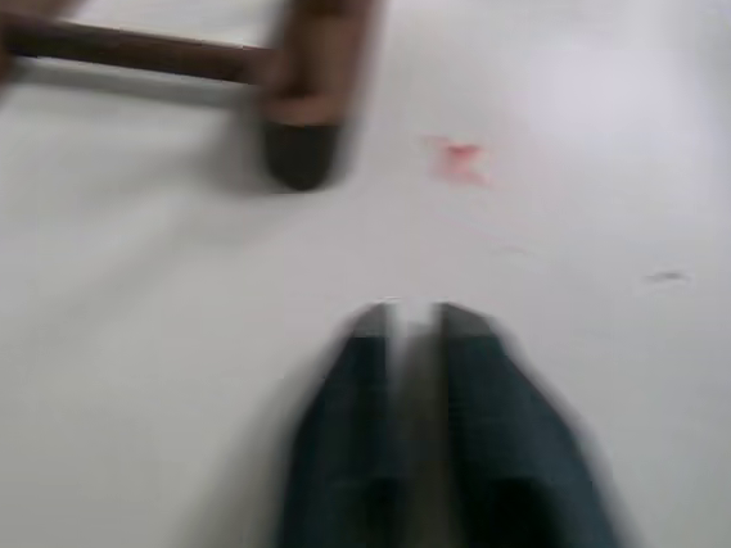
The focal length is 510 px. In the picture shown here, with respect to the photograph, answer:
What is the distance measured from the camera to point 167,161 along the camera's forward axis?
12.2 centimetres

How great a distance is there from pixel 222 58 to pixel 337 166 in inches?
1.55

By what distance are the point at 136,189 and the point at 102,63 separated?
0.038 meters

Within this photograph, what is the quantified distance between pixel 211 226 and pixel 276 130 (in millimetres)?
33

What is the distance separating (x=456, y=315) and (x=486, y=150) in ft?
0.170

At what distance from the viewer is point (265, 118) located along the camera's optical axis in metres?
0.114

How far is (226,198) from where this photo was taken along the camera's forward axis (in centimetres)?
11.8

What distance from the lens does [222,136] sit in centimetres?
12.7

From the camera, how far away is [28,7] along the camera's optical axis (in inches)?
5.39

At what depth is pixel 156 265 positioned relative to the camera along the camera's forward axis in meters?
0.122

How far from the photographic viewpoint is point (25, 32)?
0.417 feet

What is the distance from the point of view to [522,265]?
11.5cm

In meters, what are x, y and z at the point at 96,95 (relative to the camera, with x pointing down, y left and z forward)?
(-0.047, 0.071, 0.133)

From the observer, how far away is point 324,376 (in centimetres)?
8.8

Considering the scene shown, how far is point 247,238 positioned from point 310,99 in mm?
38

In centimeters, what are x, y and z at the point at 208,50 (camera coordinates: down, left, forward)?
(-5.6, 3.9, 12.7)

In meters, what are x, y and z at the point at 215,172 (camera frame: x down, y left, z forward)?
(-0.024, 0.036, 0.121)
